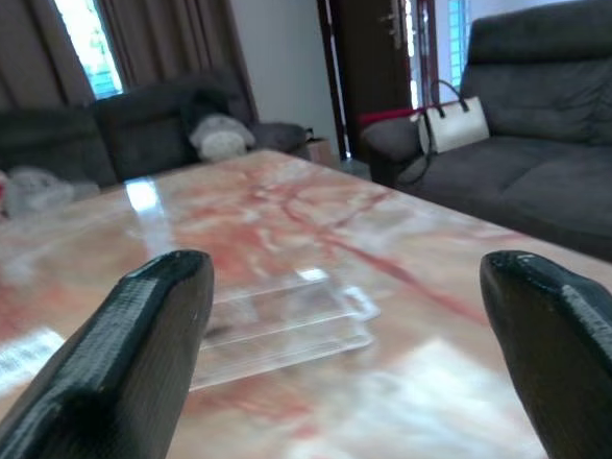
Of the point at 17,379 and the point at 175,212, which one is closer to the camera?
the point at 17,379

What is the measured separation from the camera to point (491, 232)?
0.459 metres

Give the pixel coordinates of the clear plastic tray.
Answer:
[276, 322]

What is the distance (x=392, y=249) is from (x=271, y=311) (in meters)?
0.155

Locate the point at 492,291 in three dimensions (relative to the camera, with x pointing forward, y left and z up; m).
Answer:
(0.096, -0.043, -0.014)

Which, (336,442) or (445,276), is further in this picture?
(445,276)

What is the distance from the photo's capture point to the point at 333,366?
0.308 metres

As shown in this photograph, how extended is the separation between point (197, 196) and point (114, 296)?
0.718m

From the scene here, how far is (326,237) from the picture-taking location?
51.6cm

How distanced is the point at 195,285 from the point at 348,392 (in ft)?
0.735

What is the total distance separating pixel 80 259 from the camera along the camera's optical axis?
1.943ft

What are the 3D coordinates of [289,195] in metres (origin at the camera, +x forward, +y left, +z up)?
(0.688, 0.027, 0.055)

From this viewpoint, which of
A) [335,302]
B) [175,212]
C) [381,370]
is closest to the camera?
[381,370]

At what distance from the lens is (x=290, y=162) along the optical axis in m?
0.890

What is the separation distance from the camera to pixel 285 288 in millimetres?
420

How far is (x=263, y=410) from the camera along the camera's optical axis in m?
0.283

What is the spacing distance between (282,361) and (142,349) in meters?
0.272

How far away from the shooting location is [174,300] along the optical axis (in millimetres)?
76
